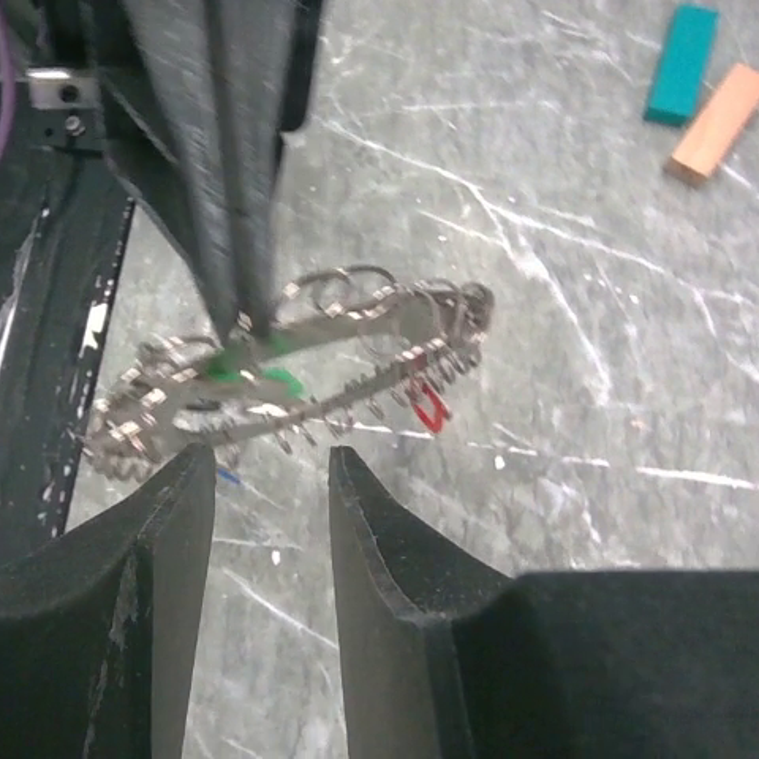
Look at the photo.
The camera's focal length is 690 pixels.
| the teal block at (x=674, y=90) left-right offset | 238 millimeters to the right |
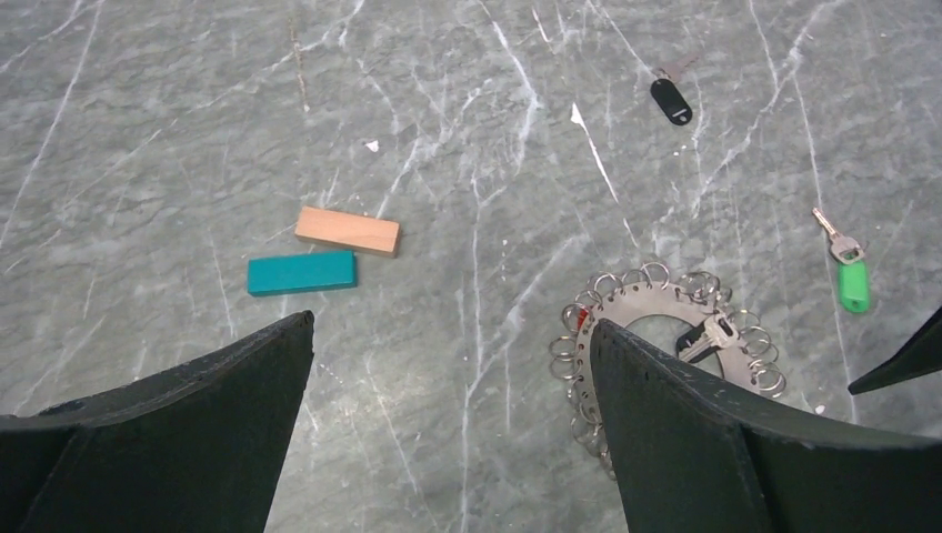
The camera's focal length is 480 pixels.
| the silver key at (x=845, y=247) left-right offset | 316 millimeters to the right |
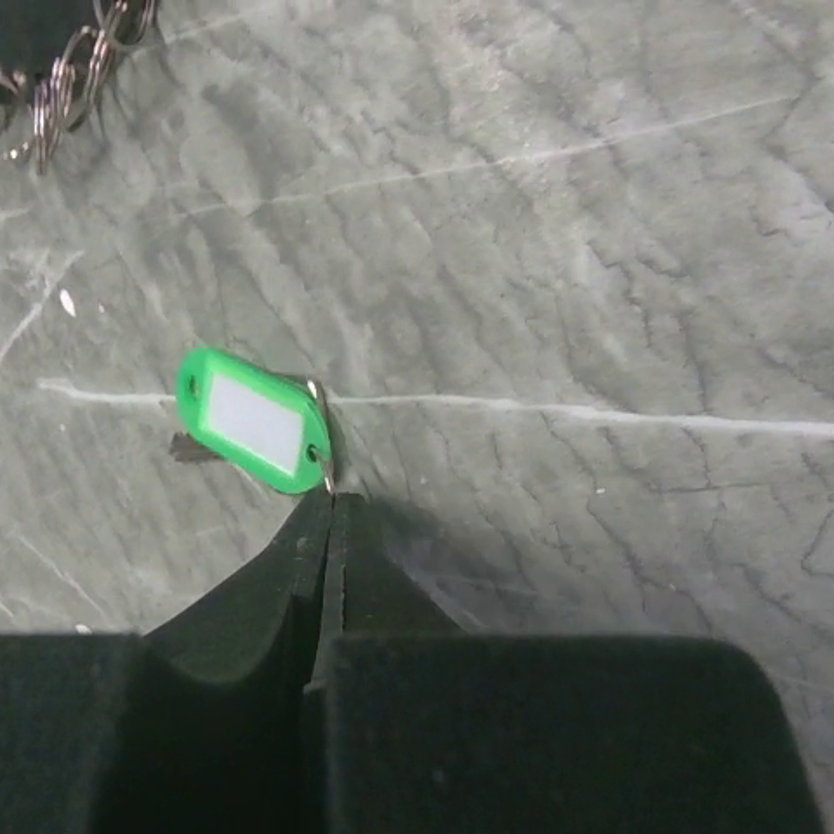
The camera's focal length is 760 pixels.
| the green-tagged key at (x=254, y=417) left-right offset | 17 millimeters to the left |
